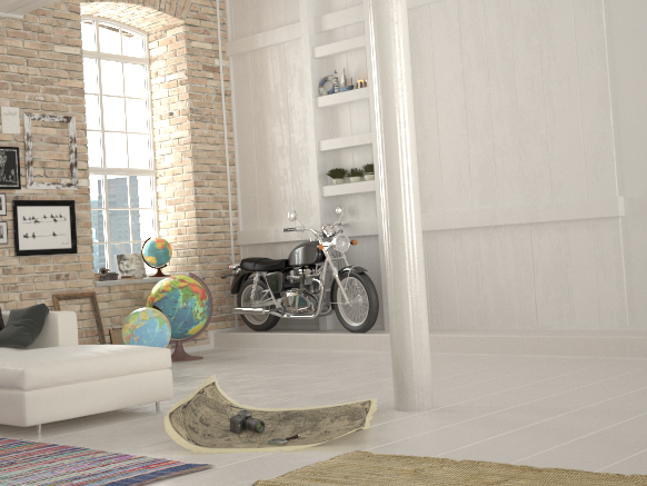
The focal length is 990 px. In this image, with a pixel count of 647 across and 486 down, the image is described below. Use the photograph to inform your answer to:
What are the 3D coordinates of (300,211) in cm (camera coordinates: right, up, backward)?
(-26, 35, -1103)

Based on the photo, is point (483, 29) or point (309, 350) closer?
point (483, 29)

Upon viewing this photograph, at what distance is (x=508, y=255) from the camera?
30.7ft

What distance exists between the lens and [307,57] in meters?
10.7

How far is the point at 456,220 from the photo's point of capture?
31.6 feet

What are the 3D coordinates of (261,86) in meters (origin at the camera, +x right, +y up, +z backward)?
(-0.71, 1.81, -11.36)

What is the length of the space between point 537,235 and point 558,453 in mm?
4732

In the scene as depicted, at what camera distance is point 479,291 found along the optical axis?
31.4 feet

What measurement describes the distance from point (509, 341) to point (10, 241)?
4702 millimetres

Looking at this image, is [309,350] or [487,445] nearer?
[487,445]

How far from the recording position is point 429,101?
988 cm

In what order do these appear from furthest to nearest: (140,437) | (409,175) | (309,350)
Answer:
(309,350), (409,175), (140,437)

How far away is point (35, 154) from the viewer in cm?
954

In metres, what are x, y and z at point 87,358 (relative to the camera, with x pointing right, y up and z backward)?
(-1.47, -0.72, -6.12)

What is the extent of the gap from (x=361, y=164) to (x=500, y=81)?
5.90 ft

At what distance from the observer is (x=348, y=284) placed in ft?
34.8

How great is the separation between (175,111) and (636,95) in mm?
5150

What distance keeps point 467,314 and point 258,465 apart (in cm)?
527

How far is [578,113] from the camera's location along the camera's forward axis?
887 cm

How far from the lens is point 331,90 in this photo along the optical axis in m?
10.6

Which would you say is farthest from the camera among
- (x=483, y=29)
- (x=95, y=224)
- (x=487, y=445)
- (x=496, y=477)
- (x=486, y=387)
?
(x=95, y=224)

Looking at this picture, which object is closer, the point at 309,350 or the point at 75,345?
the point at 75,345

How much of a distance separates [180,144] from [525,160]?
404 cm
